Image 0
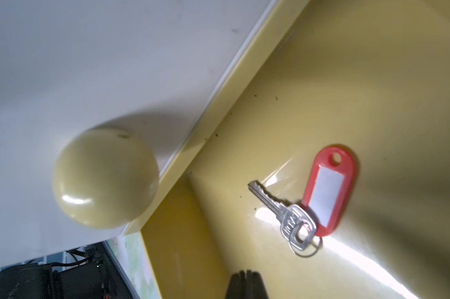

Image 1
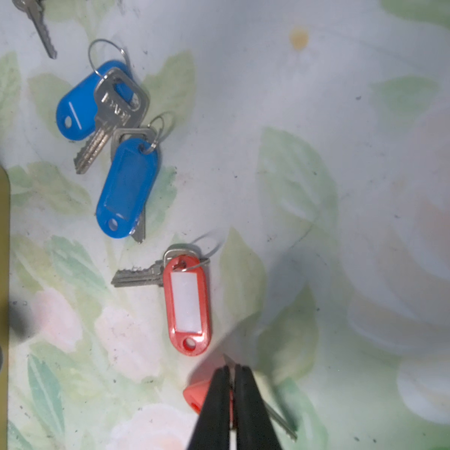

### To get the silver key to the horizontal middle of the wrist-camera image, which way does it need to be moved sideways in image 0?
Left.

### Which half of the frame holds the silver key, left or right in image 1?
Left.

